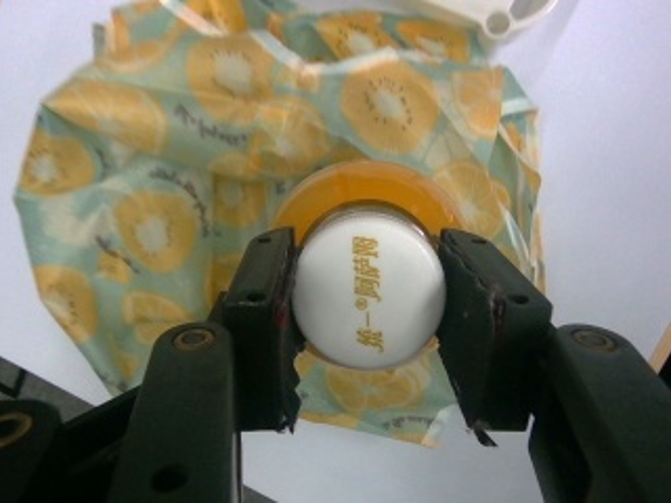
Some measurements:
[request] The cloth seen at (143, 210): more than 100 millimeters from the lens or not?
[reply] Yes
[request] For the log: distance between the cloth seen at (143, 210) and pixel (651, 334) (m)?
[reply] 0.314 meters
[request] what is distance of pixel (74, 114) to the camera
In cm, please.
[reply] 20.3 centimeters
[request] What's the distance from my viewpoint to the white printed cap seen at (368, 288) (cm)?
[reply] 9.3 centimeters
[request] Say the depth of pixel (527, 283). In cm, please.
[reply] 8.1 centimeters
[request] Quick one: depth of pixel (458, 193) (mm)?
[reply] 232 millimeters
